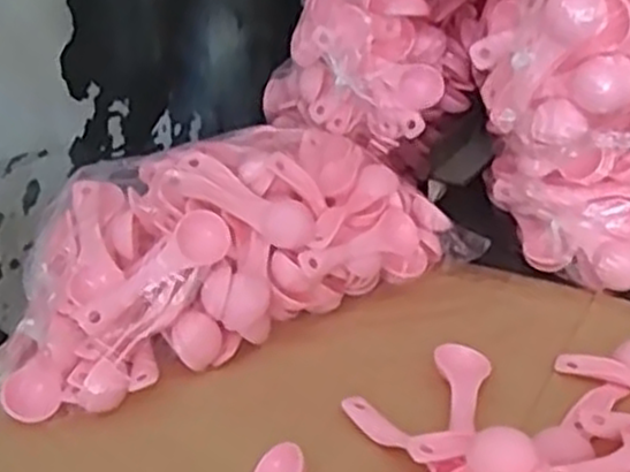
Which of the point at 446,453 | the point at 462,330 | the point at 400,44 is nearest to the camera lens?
the point at 446,453

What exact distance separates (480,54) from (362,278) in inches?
7.11

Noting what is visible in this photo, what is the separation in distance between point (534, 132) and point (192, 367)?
274 mm

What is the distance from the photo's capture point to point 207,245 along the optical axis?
57.0 centimetres

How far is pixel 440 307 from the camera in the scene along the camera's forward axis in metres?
0.642

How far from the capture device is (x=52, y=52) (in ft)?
3.947

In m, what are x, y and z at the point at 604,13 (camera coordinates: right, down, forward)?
(0.182, -0.141, 0.555)

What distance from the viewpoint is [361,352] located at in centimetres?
59.1

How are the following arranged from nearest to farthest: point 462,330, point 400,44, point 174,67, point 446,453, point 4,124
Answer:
1. point 446,453
2. point 462,330
3. point 400,44
4. point 4,124
5. point 174,67

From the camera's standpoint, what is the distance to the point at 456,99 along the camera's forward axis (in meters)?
0.744

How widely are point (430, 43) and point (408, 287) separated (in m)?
0.198

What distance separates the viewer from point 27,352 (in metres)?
0.554

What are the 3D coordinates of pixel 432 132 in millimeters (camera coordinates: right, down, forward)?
(100, -88, 745)

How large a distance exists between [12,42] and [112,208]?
2.112 feet

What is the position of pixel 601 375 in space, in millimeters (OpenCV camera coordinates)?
(184, 90, 563)

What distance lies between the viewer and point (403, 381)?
56.5cm

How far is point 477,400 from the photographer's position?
1.764 feet

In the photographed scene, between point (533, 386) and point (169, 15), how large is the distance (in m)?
1.035

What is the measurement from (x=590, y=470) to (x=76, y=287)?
322mm

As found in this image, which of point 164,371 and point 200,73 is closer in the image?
point 164,371

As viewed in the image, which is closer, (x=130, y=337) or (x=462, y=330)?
(x=130, y=337)

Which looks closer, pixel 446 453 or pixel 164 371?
pixel 446 453

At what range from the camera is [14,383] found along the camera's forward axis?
0.540m
